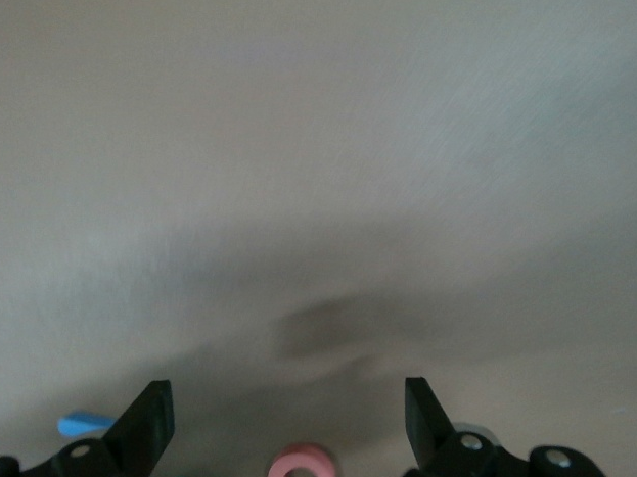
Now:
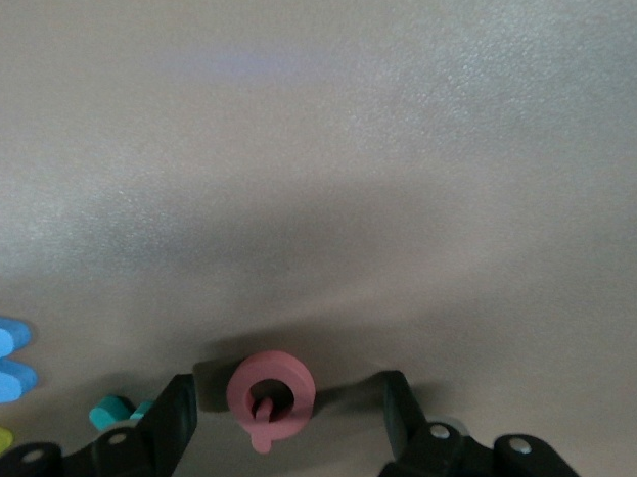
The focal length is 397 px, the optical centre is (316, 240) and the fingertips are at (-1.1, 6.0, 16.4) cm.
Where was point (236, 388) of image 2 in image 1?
[274, 474]
